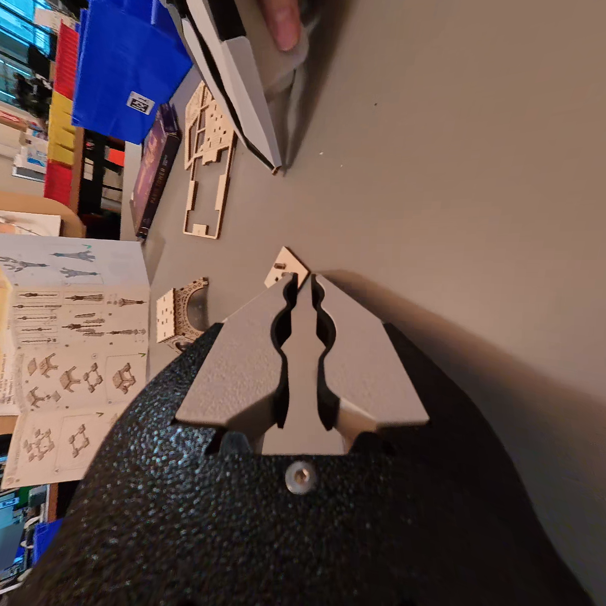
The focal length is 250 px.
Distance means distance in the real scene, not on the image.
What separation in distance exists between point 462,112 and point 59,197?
1.920 metres

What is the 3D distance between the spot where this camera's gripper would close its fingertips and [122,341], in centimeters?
35.5

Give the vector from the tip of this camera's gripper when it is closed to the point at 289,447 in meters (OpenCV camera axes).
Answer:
(-0.008, 0.107, 0.011)

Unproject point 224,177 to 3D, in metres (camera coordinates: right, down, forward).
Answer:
(-0.074, -0.119, 0.242)

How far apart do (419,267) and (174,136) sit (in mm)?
377

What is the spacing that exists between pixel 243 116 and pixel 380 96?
0.080 meters

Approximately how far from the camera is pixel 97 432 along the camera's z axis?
353 millimetres

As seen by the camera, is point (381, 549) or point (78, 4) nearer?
point (381, 549)

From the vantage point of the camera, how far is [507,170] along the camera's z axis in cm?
9.4

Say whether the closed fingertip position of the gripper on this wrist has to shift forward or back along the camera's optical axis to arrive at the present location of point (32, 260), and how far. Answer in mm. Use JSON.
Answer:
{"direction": "forward", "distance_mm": 173}

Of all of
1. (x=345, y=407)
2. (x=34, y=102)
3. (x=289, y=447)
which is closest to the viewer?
(x=345, y=407)

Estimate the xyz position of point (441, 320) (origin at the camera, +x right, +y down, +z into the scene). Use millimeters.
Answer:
(58, 7, 107)

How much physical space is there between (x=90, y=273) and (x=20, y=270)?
0.243ft

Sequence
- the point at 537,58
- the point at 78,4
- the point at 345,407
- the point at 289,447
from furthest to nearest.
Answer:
the point at 78,4 > the point at 289,447 > the point at 537,58 > the point at 345,407

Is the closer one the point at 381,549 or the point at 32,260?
the point at 381,549

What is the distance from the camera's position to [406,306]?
0.385 ft

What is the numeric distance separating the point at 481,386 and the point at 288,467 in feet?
0.271

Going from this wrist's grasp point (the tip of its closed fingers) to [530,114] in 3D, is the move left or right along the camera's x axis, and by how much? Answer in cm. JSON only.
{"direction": "right", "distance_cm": 8.1}

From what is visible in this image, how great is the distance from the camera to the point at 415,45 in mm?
122

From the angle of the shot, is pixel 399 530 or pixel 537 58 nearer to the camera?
pixel 399 530

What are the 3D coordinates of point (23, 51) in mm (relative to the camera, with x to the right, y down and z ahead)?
(-4739, -4268, 4312)

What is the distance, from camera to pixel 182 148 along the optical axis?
0.340 meters

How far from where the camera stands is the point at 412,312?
0.378 feet

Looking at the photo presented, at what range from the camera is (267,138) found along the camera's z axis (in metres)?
0.161

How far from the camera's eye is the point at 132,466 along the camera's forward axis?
0.180 ft

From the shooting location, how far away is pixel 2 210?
36.1 centimetres

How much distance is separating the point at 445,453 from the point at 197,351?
0.243 ft
